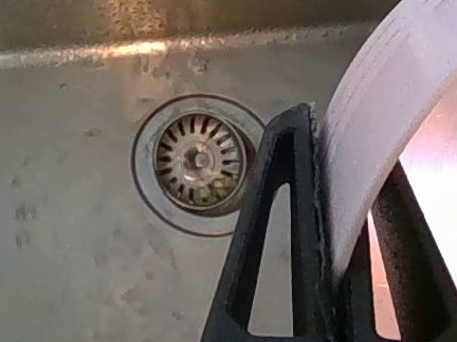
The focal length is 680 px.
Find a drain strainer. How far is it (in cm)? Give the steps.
Position in the image: (201, 132)
Edges: (171, 224), (211, 96)
Span in pixels = sqrt((211 - 171)**2 + (224 - 96)**2) = 134 px
Actual span ~ 11.1 cm
Distance = focal length * actual span / span in pixels = 680 * 11.1 / 134 = 56.3 cm
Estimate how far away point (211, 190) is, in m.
0.538
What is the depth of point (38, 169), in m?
0.506
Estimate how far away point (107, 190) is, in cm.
51.6
